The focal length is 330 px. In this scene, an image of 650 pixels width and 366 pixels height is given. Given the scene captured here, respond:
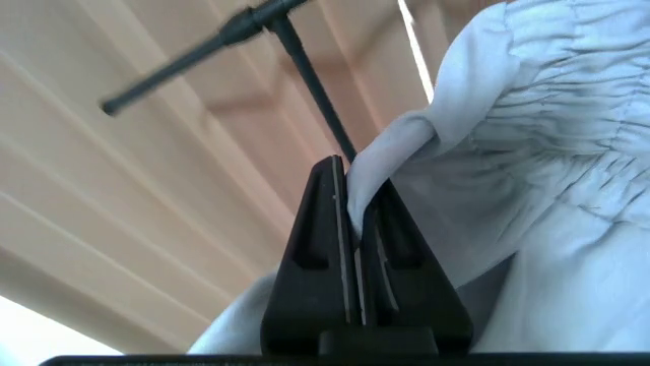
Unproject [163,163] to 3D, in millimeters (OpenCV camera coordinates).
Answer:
(-344, -45, 731)

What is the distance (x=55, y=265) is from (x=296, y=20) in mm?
996

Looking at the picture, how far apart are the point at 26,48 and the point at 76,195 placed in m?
0.37

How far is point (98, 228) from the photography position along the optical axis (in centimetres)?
89.5

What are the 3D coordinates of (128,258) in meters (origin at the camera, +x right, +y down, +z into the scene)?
(-0.570, 0.223, 0.989)

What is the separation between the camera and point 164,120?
27.00 inches

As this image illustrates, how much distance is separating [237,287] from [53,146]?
63.6cm

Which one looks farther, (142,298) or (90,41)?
(142,298)

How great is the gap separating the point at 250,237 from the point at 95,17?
0.59 metres

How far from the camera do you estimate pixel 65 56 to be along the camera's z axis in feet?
1.93

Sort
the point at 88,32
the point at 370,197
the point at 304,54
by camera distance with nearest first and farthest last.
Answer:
the point at 370,197 < the point at 304,54 < the point at 88,32

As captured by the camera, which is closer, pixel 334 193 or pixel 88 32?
pixel 334 193

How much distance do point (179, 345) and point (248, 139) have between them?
115.4 centimetres

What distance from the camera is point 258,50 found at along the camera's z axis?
0.61 meters

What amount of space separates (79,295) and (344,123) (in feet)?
3.41

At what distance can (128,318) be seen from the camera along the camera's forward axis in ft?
4.08

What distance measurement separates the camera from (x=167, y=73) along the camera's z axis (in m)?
0.44

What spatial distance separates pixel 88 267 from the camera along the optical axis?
3.342 ft

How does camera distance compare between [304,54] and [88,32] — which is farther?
[88,32]

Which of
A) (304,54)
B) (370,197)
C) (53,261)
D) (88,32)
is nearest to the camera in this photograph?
(370,197)

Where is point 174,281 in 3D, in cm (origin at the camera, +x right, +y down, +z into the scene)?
(-46.9, 31.3, 107.1)

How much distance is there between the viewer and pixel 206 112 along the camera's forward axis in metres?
0.62

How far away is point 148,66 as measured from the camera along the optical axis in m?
0.58
